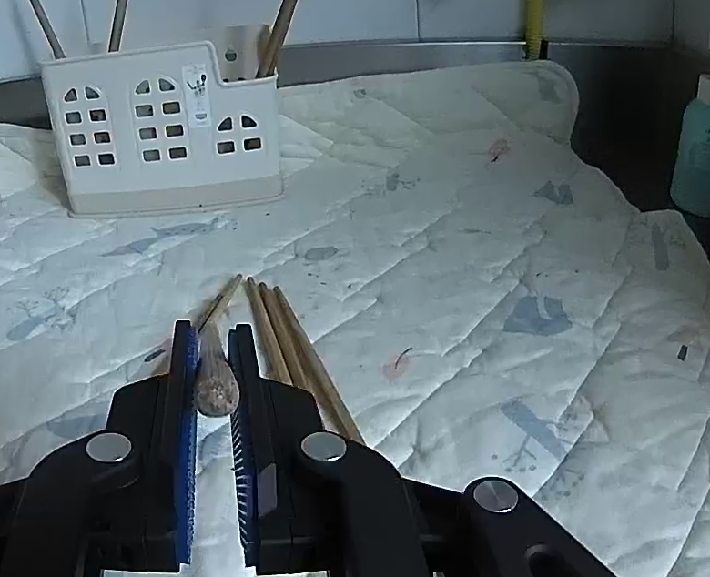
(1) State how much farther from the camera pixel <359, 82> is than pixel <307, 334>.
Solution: 174 mm
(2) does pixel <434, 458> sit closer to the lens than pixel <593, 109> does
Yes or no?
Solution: Yes
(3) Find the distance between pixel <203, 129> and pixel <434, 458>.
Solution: 310 mm
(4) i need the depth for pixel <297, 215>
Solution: 446 mm
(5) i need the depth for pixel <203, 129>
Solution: 421 mm
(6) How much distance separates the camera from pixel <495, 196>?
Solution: 470 mm
